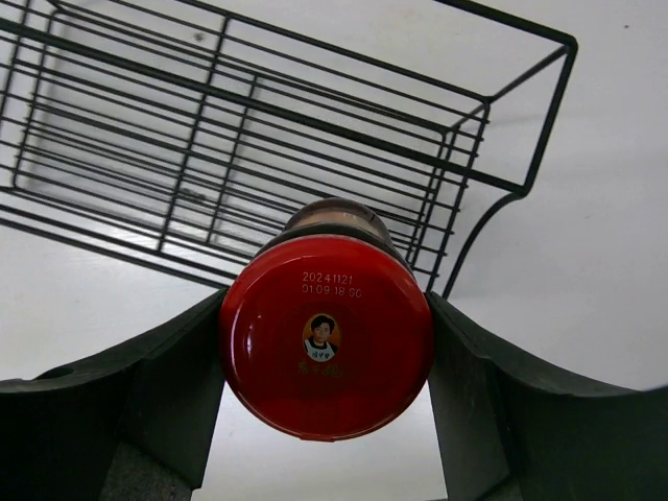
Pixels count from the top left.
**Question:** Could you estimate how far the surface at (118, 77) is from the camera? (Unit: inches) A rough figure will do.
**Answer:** 17 in

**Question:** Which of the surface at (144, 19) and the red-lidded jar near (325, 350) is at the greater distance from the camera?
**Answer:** the surface at (144, 19)

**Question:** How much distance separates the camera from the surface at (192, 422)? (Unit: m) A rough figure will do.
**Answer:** 0.10 m

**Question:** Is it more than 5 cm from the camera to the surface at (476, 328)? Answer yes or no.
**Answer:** yes

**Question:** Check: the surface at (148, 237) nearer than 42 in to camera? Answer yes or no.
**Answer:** yes

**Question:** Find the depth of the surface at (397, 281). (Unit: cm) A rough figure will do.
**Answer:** 12 cm

